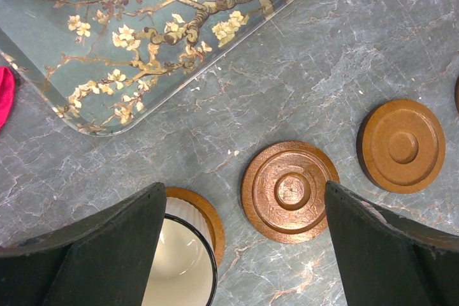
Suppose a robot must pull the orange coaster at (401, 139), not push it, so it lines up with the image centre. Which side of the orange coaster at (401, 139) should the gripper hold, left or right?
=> left
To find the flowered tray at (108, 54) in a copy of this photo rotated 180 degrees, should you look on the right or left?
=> right
